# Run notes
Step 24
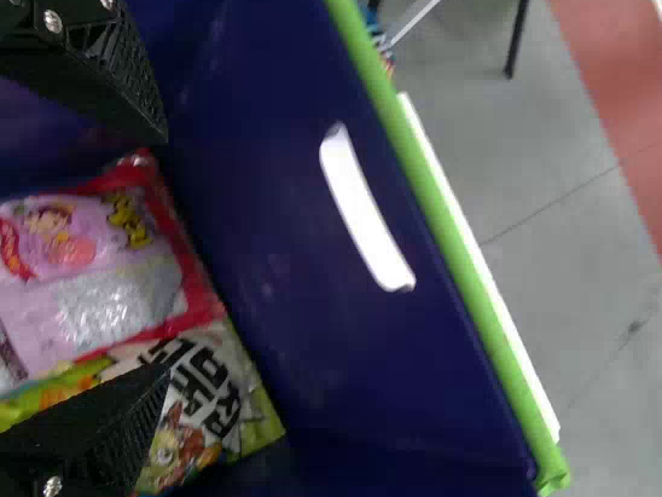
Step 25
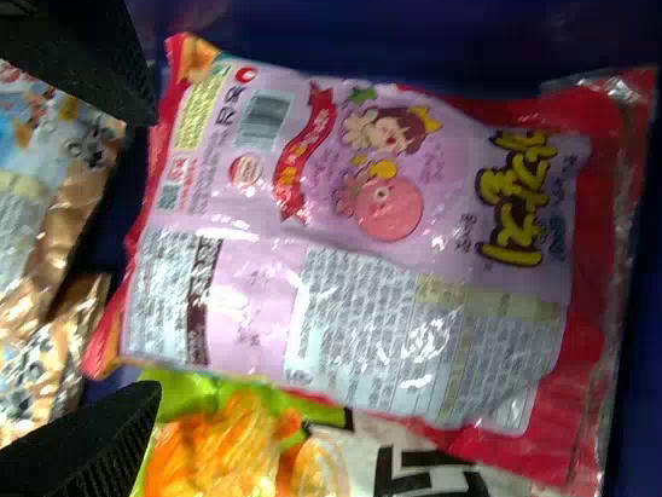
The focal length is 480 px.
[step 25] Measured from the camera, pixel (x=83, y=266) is 27.6 cm away.
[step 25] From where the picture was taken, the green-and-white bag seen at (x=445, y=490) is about 18.8 cm away.
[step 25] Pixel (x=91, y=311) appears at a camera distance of 26.6 cm.
